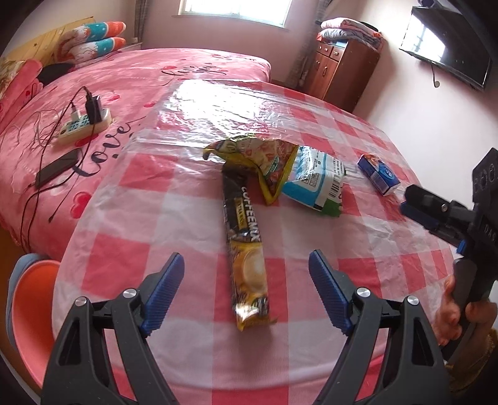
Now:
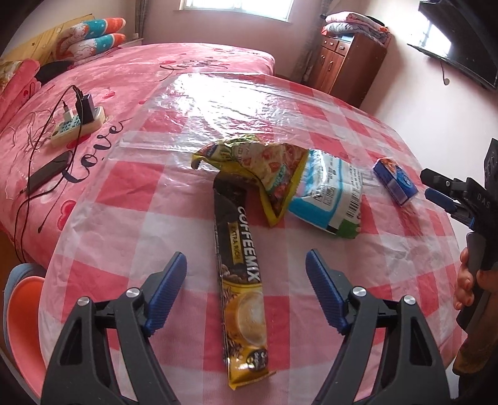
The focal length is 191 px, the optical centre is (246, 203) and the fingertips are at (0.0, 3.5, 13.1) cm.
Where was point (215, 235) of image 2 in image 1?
[223, 208]
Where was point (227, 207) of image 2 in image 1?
[232, 187]
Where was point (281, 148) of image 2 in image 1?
[275, 143]
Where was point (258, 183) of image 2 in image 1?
[257, 170]
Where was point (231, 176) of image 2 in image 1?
[235, 166]
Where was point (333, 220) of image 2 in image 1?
[318, 199]
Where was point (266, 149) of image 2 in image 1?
[263, 143]
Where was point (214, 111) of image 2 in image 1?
[217, 114]
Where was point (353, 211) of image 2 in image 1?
[335, 192]
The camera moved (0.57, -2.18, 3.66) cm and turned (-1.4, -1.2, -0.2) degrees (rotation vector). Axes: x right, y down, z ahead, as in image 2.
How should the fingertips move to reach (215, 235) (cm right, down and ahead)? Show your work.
In image 1: (223, 208)
Lens distortion: small
Corrected for the turn = (223, 208) rotated by (1.4, 1.2, 0.2) degrees = (227, 203)
Parallax in y = 203 - 235 = -32 px
Pixels from centre = 203 - 203 = 0 px
Depth = (focal length * move down - pixels from centre * move ahead) / parallax = (191 * (-2.18) - 0 * 3.66) / (-32) = (-416.38 - 0) / (-32) = -416.38 / (-32) = 13.0 cm
Right of the camera = (x - centre x) * depth / focal length = (215 - 246) * 13.0 / 191 = -2.1 cm
Down from the camera = (y - centre y) * depth / focal length = (235 - 203) * 13.0 / 191 = 2.2 cm
From the fingertips = (right, down, depth) - fingertips = (-2.1, 2.2, 13.0) - (0.0, 3.5, 13.1) = (-2.1, -1.3, -0.1) cm
If I closed now, would that point be between the fingertips? maybe
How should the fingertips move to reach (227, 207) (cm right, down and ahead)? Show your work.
In image 1: (232, 187)
Lens distortion: small
Corrected for the turn = (232, 187) rotated by (1.4, 1.2, 0.2) degrees = (236, 182)
Parallax in y = 182 - 207 = -25 px
Pixels from centre = 182 - 203 = -21 px
Depth = (focal length * move down - pixels from centre * move ahead) / parallax = (191 * (-2.18) - (-21) * 3.66) / (-25) = (-416.38 - (-76.86)) / (-25) = -339.52 / (-25) = 13.6 cm
Right of the camera = (x - centre x) * depth / focal length = (227 - 246) * 13.6 / 191 = -1.4 cm
Down from the camera = (y - centre y) * depth / focal length = (207 - 203) * 13.6 / 191 = 0.3 cm
From the fingertips = (right, down, depth) - fingertips = (-1.4, 0.3, 13.6) - (0.0, 3.5, 13.1) = (-1.4, -3.2, 0.5) cm
If I closed now, would that point be between the fingertips? no
